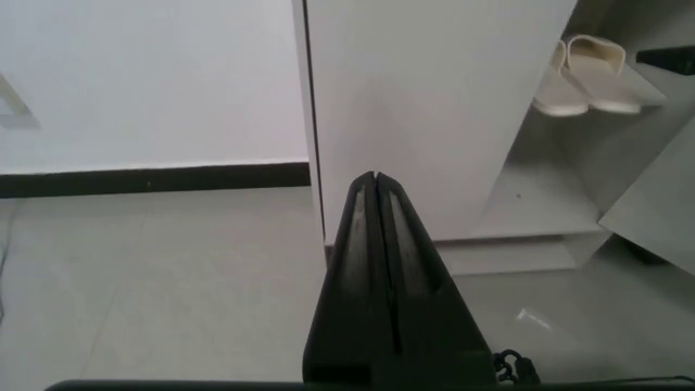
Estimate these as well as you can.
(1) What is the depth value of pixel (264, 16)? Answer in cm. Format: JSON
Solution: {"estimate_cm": 50.4}
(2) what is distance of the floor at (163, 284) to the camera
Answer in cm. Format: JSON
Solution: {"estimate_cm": 61.0}
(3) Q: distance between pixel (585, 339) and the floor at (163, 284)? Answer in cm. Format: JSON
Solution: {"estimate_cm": 70.5}
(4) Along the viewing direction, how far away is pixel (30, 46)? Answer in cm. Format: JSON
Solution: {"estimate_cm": 51.9}
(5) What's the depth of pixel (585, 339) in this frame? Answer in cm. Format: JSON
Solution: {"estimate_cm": 56.0}
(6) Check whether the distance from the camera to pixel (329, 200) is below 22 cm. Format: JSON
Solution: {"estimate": false}
